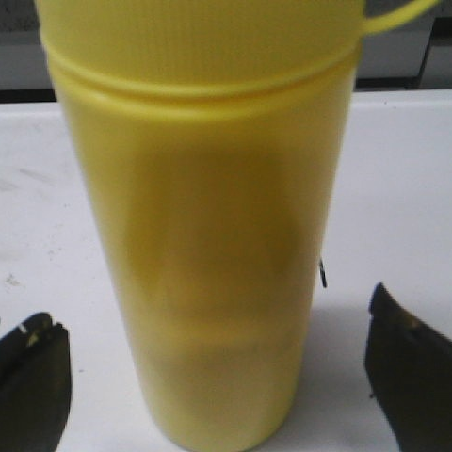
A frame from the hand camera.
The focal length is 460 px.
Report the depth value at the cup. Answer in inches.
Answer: 2.9 in
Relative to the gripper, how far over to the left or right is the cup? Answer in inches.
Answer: 0.1 in to the left
